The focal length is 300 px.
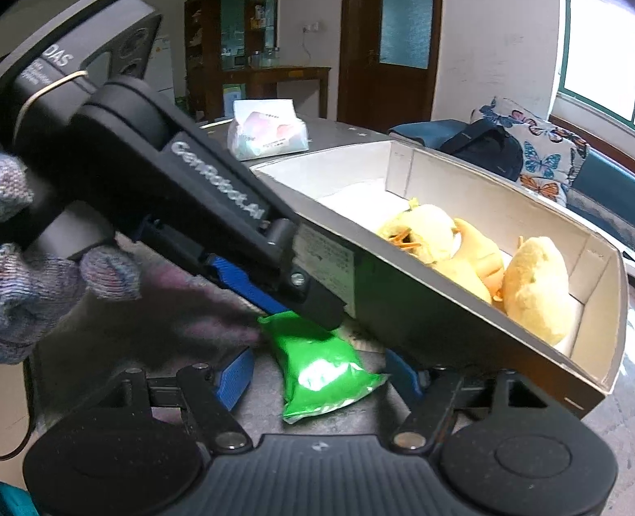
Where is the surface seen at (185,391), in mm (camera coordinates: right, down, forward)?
(-38, 37, 74)

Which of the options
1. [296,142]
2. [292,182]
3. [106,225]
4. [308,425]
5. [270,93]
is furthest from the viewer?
[270,93]

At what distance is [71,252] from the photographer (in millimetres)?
87

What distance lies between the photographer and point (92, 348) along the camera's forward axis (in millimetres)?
170

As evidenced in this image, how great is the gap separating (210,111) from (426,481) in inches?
174.93

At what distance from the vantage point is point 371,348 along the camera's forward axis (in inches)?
7.27

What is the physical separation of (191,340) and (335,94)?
8.529ft

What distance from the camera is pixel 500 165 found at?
1.13 meters

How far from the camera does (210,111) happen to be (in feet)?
12.04

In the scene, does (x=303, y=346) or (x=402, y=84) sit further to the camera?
(x=402, y=84)

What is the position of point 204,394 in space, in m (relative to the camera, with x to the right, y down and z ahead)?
(-0.031, 0.037, 0.072)

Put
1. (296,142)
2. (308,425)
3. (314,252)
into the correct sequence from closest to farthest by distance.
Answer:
1. (308,425)
2. (314,252)
3. (296,142)

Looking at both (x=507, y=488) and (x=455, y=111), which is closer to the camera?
(x=507, y=488)

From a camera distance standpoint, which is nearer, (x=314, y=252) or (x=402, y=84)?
(x=314, y=252)

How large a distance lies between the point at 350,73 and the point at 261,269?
2.60m

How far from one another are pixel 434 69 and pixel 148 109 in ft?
7.23

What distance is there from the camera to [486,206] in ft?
0.90

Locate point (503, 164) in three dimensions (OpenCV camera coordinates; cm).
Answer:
(82.1, -43.2, 112.5)

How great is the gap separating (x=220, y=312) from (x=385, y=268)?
12.3 cm

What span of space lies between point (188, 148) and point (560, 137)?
1724 mm

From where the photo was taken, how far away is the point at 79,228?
89 millimetres

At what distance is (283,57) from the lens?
245.2 centimetres

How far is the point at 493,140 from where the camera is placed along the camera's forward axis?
1139mm
